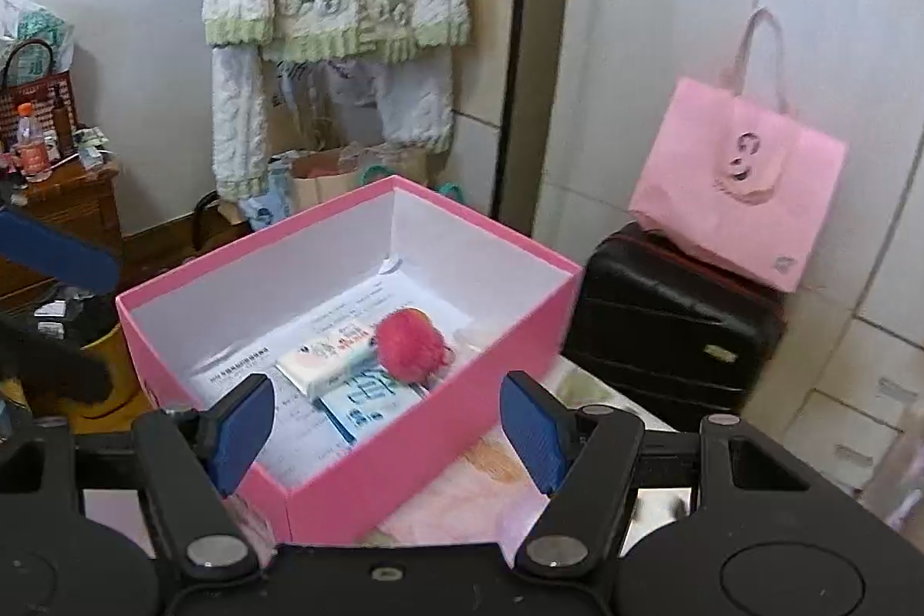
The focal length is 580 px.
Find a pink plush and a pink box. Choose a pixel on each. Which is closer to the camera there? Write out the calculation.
Pink plush: at (413, 351), depth ≈ 41.6 cm
Pink box: at (511, 285), depth ≈ 48.1 cm
Depths: 41.6 < 48.1
Answer: pink plush
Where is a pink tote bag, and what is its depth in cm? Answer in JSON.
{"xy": [738, 180], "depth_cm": 77.7}
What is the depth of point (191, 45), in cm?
150.9
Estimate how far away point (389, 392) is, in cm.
42.4
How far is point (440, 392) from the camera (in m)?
0.322
